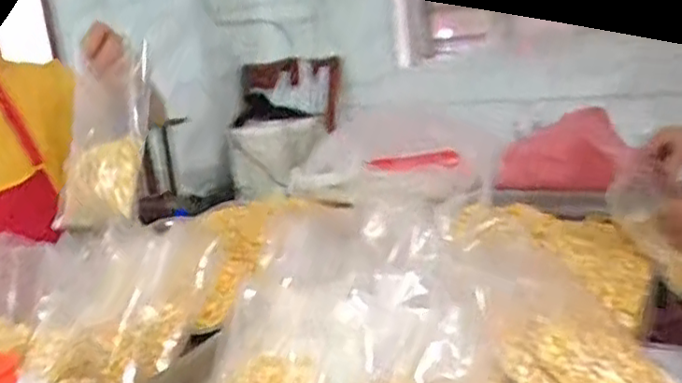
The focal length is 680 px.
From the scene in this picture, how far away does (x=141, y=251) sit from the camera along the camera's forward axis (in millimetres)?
880

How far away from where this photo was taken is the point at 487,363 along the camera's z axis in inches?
25.46

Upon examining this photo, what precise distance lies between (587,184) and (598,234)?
383mm

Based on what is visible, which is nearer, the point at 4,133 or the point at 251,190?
the point at 4,133

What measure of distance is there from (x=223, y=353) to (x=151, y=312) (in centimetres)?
25.5

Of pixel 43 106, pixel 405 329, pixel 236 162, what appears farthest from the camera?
pixel 236 162

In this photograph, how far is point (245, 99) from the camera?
278.1 cm

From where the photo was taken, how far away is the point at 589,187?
1.446 metres

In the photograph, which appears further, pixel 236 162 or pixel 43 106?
pixel 236 162

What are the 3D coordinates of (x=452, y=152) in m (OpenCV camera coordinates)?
(0.286, -0.099, 1.741)

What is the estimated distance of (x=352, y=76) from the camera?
100.94 inches

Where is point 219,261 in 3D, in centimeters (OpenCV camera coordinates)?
(-18.9, 10.8, 105.1)

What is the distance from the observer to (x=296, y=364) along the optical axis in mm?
639

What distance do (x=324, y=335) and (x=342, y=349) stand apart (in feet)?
0.070

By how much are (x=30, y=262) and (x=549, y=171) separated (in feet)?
3.140

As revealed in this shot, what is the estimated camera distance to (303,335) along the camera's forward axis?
0.650 meters

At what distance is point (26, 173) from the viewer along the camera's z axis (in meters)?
1.141

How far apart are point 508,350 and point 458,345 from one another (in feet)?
0.408

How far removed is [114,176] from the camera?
30.02 inches

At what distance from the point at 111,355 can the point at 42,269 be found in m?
0.137

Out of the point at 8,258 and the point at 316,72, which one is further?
the point at 316,72

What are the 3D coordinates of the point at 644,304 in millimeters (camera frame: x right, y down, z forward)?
(401, 149, 899)

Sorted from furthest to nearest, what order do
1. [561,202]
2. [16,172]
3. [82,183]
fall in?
1. [561,202]
2. [16,172]
3. [82,183]
